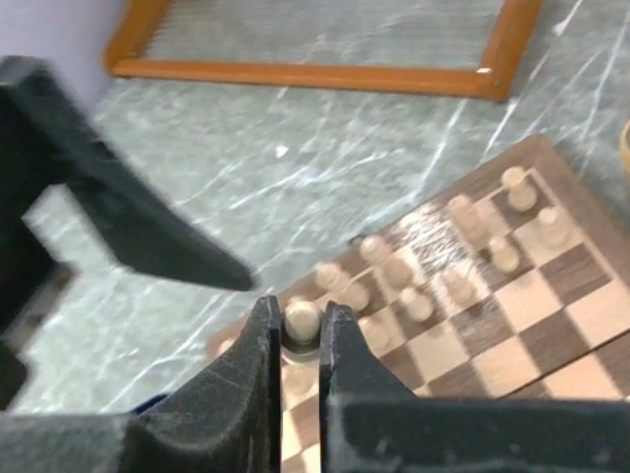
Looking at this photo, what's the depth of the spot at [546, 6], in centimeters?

45.6 centimeters

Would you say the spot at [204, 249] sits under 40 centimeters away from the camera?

yes

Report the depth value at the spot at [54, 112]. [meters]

0.221 meters

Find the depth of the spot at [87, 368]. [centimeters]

53.7 centimeters

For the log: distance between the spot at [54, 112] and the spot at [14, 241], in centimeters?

5.4 centimeters

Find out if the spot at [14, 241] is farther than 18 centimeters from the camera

yes

